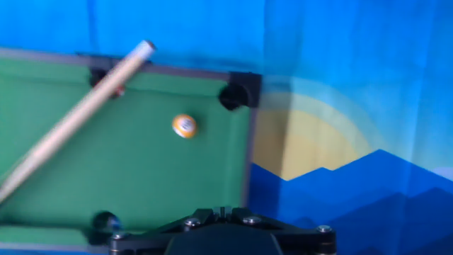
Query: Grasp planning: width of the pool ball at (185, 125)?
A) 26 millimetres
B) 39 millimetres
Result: A
